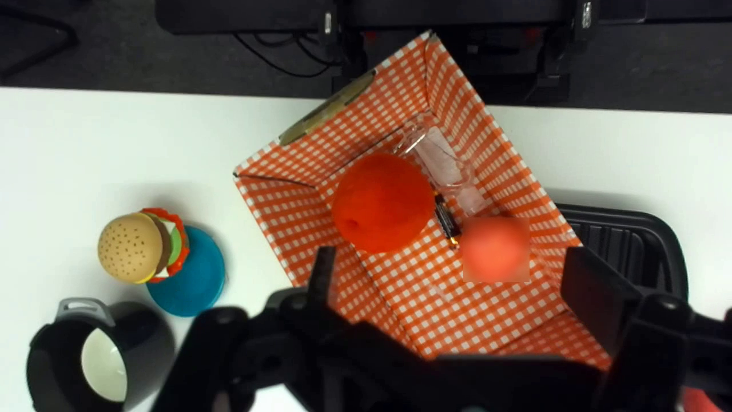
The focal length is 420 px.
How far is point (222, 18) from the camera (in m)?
0.43
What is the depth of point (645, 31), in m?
1.07
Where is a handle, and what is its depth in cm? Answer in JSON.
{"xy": [87, 306], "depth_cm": 43.1}
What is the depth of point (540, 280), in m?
0.35
